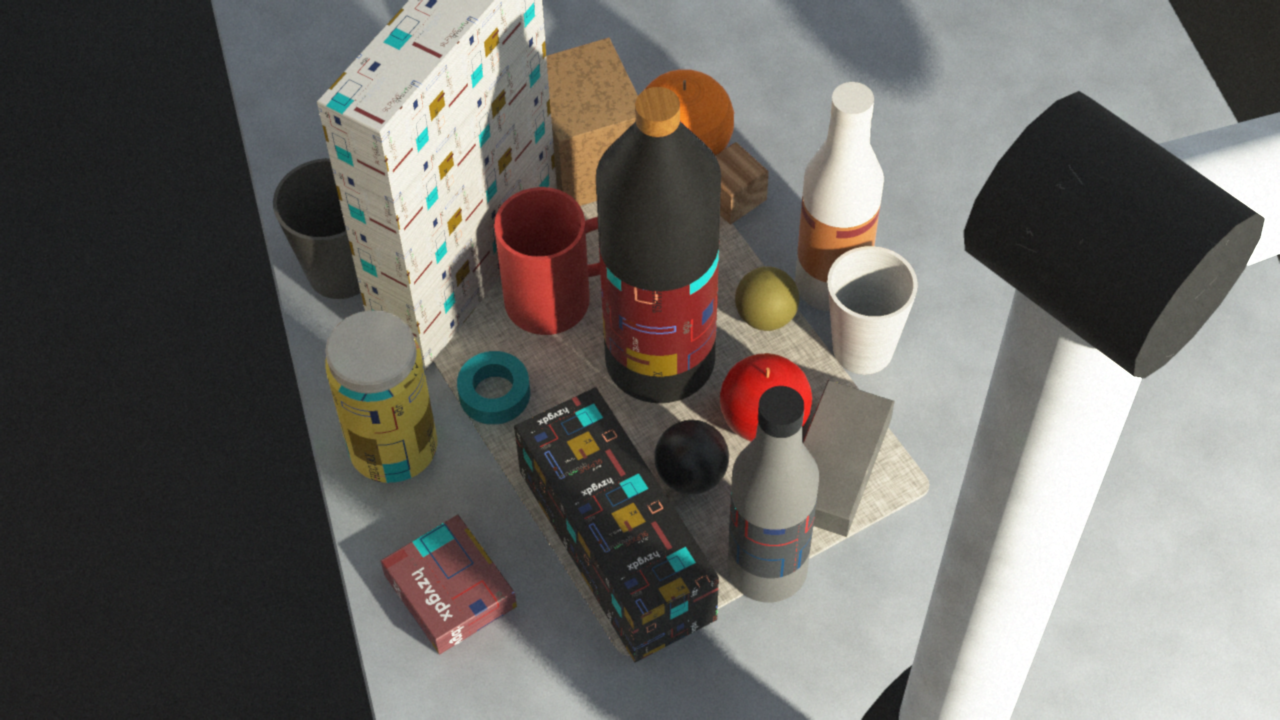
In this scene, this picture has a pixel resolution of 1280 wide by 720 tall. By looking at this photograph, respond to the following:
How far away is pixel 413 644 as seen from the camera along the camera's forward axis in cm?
147.9

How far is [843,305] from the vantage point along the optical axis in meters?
1.52

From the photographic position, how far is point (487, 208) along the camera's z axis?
1564mm

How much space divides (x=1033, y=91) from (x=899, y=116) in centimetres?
12.1

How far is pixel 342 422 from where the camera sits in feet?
4.91

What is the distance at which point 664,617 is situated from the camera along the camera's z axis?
142.8 cm

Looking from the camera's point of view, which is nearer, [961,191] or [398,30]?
[398,30]

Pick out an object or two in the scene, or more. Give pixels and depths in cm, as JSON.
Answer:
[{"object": "bottle", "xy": [838, 194], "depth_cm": 150.8}]

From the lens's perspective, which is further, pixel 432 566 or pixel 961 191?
pixel 961 191

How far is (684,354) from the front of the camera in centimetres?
153.1

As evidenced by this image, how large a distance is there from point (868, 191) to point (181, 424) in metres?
1.07

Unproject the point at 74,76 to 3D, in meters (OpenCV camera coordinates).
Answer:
(-0.722, -0.362, 2.580)

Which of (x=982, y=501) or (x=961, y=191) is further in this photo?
(x=961, y=191)

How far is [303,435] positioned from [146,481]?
0.592 feet

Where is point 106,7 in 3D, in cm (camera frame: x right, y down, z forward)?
(-69.8, -46.1, 264.3)

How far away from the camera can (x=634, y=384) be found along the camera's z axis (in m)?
1.57

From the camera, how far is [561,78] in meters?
1.64

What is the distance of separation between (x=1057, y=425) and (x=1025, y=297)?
7.0 centimetres
